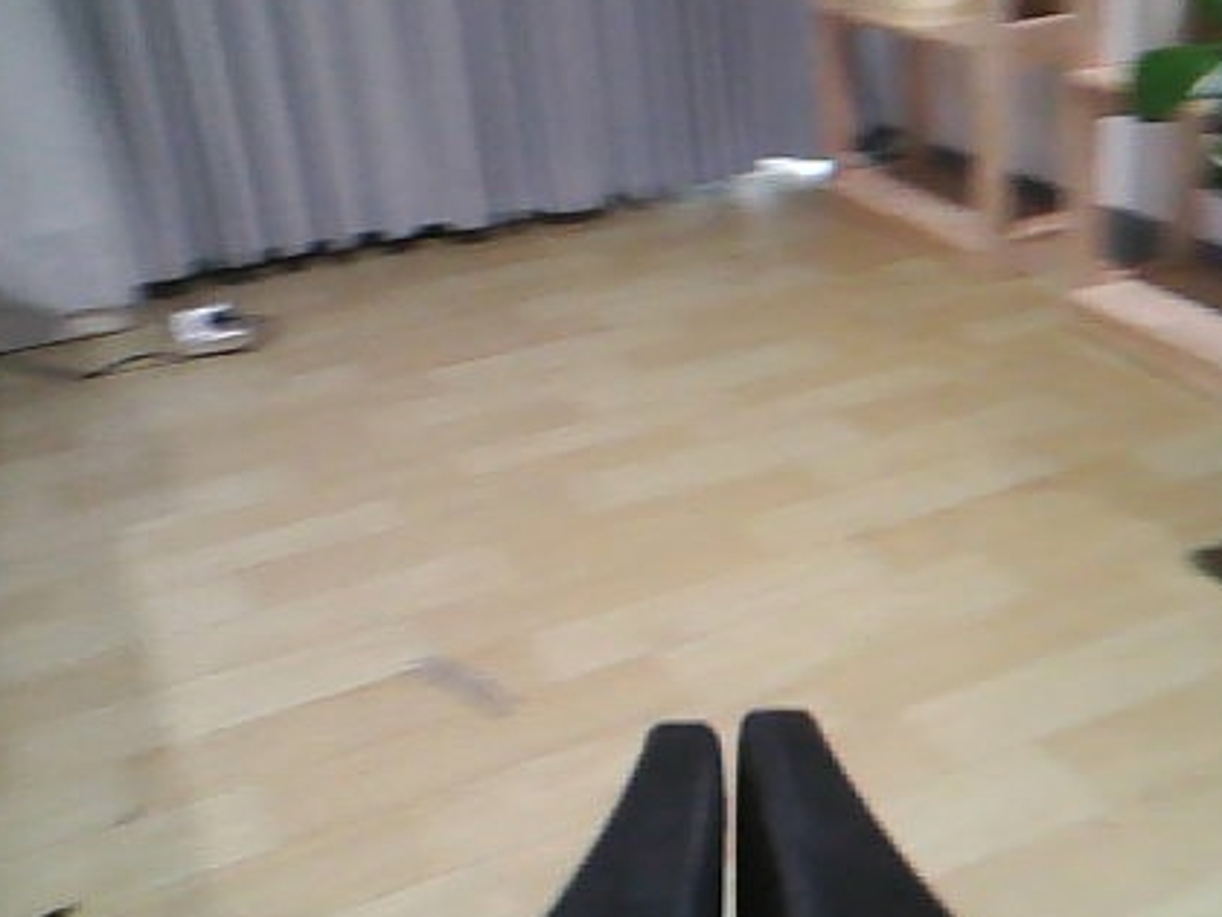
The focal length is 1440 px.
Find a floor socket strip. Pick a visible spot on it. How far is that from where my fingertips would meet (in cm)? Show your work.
Where the fingertips would meet: at (724, 819), depth ≈ 12.0 cm
Floor socket strip: at (202, 330), depth ≈ 287.8 cm
Forward = object depth − fingertip depth = 287.8 − 12.0 = 275.8 cm
Right of the fingertips ≈ -102.8 cm
Down from the fingertips ≈ -28.3 cm
Total distance = √(forward² + right² + down²) = √(275.8² + (-102.8)² + (-28.3)²) = 295.7 cm
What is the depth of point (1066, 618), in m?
1.669
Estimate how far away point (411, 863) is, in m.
1.386
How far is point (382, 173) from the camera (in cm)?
319.6
